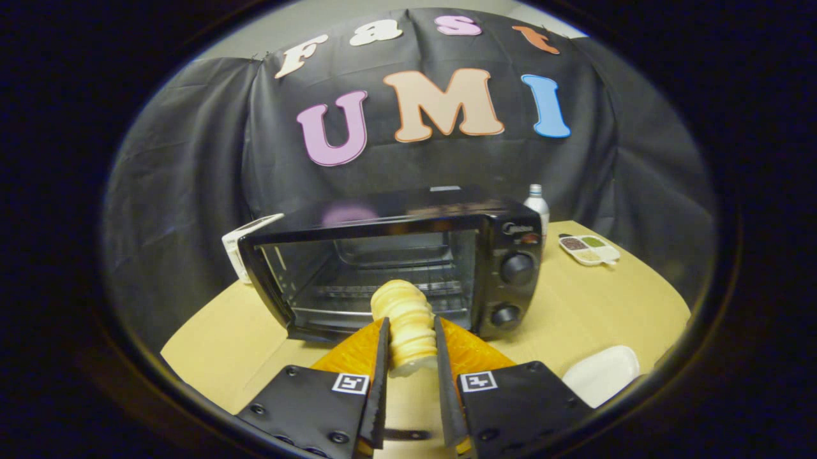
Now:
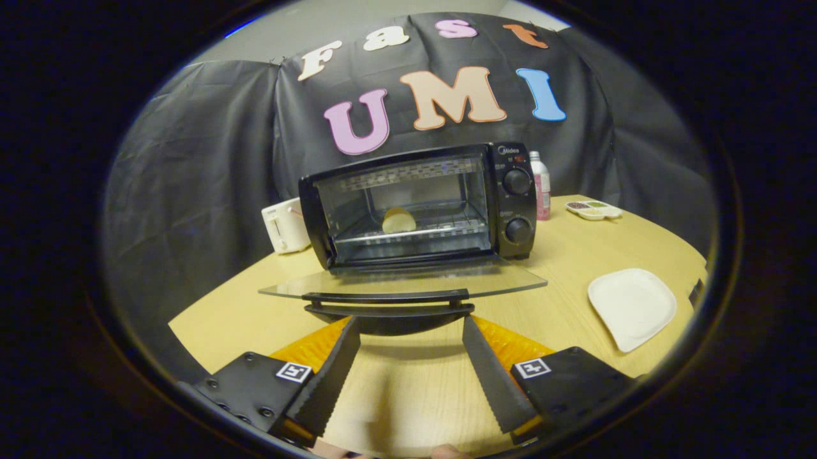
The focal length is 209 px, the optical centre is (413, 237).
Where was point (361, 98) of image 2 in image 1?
[338, 101]
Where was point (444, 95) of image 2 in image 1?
[434, 102]
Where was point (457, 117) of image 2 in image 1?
[446, 128]
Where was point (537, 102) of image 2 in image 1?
[541, 115]
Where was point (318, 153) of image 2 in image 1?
[289, 162]
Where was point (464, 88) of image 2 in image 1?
[459, 94]
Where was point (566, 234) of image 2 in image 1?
[557, 289]
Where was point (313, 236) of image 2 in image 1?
[267, 299]
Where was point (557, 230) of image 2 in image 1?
[549, 282]
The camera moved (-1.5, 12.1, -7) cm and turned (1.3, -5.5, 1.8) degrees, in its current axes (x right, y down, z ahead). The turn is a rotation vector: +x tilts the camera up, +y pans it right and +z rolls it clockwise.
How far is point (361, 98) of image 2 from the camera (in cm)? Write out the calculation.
In image 1: (338, 101)
Lens distortion: too large to triangulate
Depth by eye ≈ 64.4 cm
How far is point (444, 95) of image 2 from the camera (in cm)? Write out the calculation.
In image 1: (434, 102)
Lens distortion: too large to triangulate
Depth by eye ≈ 58.1 cm
